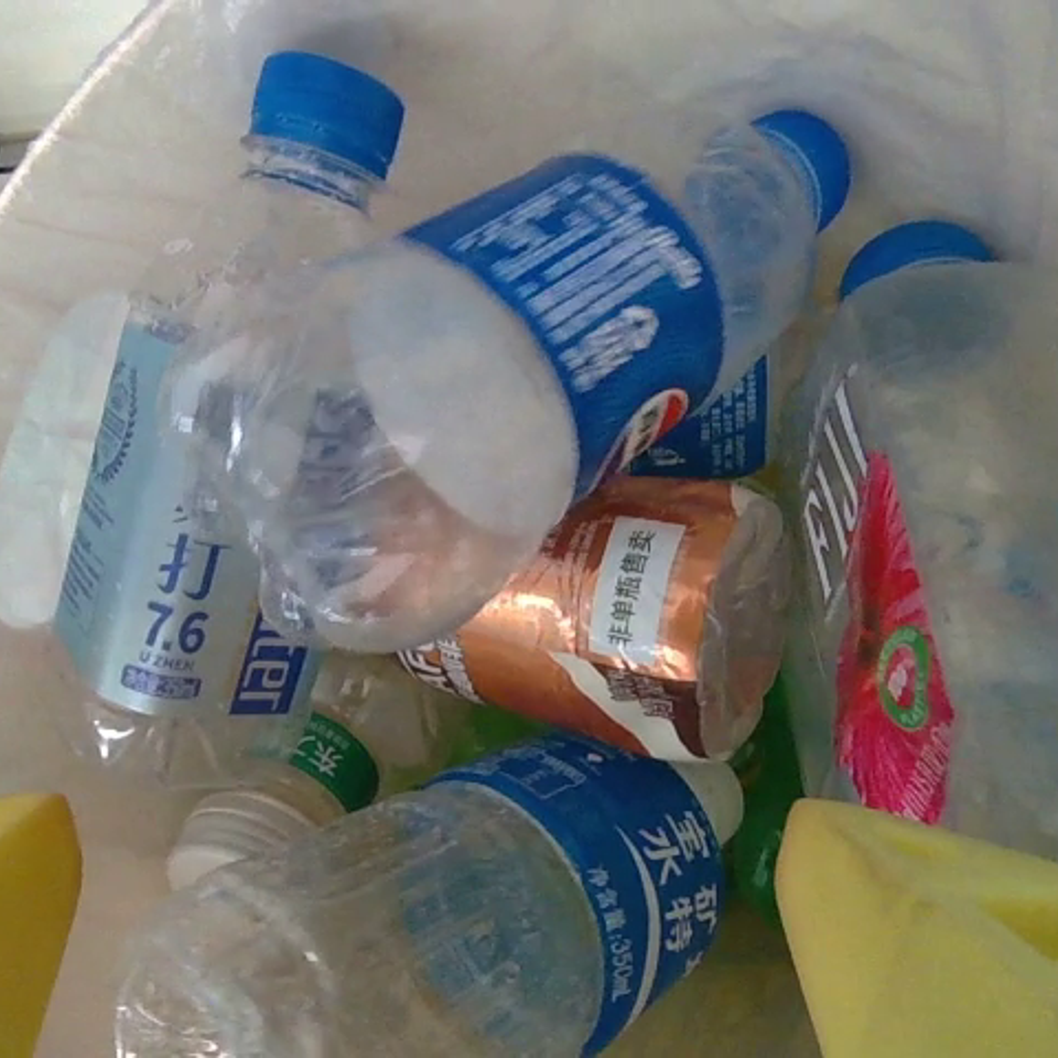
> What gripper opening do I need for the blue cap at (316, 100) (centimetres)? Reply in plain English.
The breadth of the blue cap at (316, 100) is about 1.7 centimetres.
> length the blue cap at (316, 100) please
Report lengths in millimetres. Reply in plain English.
The estimate for the length of the blue cap at (316, 100) is 29 millimetres.
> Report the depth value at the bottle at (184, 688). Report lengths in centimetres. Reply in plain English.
The range from the camera to the bottle at (184, 688) is 17.8 centimetres.
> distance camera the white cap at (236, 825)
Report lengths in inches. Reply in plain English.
The z-distance from the camera to the white cap at (236, 825) is 7.6 inches.
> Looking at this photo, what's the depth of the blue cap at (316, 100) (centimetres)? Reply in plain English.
The range from the camera to the blue cap at (316, 100) is 16.8 centimetres.
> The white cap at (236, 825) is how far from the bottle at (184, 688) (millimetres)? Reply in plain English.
From the bottle at (184, 688) to the white cap at (236, 825) it is 37 millimetres.
